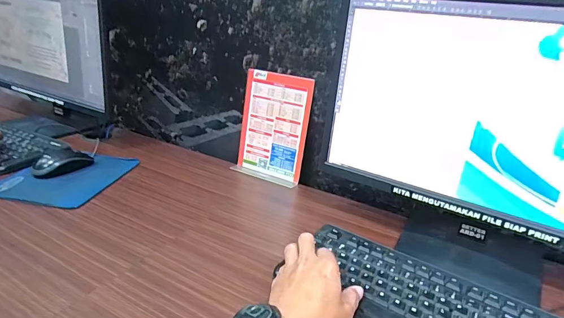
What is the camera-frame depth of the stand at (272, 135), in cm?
75.4
